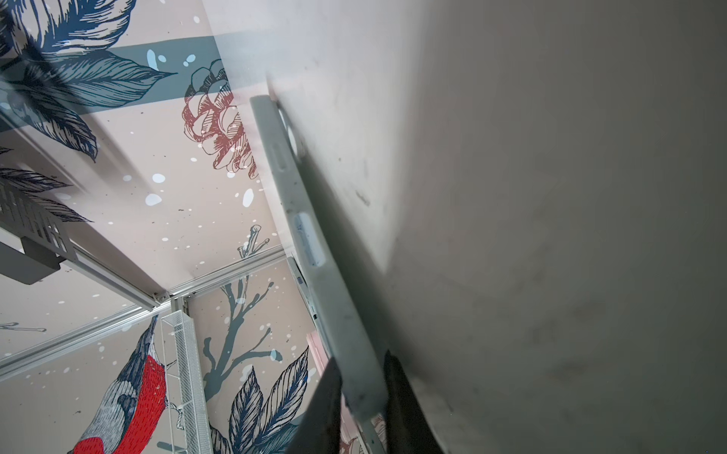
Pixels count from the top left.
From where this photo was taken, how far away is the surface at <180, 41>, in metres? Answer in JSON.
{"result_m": 0.409}

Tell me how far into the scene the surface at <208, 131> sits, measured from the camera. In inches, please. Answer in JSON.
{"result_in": 20.9}

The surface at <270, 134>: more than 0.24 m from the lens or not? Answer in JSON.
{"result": false}

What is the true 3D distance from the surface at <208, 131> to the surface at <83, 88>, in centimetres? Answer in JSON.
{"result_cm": 17.8}

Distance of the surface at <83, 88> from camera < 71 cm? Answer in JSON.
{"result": true}

